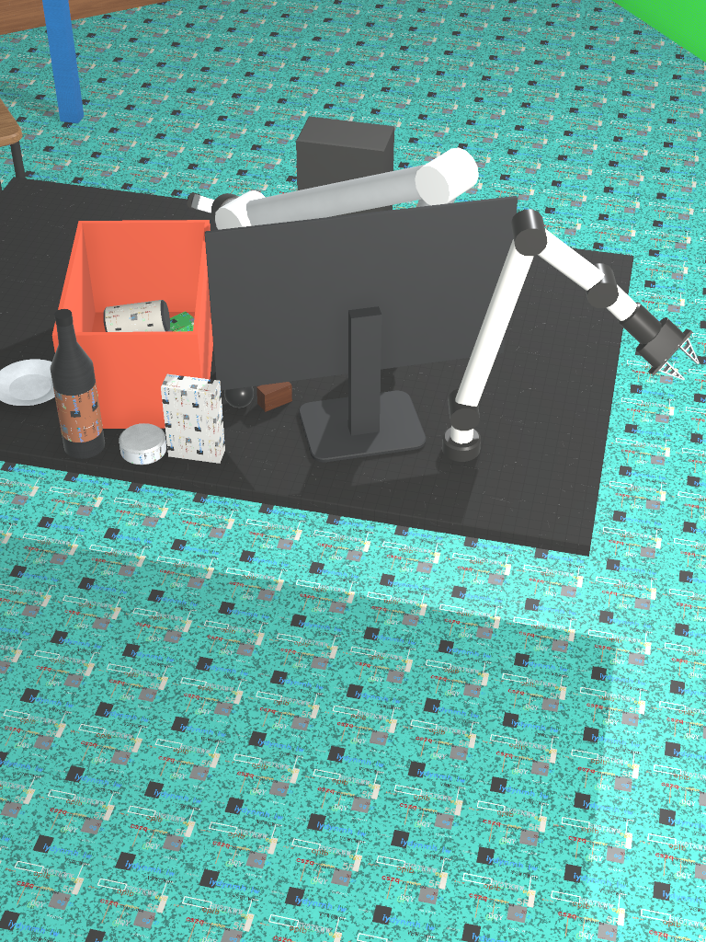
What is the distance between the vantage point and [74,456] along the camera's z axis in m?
2.627

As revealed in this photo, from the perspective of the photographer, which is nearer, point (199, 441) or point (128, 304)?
point (199, 441)

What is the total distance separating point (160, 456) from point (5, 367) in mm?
417

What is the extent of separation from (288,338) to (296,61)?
3253 mm

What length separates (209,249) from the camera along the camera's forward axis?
2358mm

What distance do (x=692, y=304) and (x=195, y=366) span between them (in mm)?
2168

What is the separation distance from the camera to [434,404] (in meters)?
2.748

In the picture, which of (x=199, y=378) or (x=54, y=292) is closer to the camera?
(x=199, y=378)

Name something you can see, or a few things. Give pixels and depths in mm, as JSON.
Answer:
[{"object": "plate", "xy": [27, 383], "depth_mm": 2787}, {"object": "box", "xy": [193, 418], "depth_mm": 2555}]

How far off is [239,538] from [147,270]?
34.41 inches

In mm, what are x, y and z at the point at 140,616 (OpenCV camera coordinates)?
(-501, 343, 3345)

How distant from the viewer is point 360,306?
98.54 inches

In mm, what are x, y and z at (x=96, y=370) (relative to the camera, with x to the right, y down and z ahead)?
(-470, -184, 2597)

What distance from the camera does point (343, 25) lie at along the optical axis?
5711 mm

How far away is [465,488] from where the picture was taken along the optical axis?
2.572 metres

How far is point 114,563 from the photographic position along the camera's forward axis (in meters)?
3.474

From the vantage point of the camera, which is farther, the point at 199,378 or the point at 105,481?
the point at 105,481

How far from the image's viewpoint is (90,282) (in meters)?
2.907
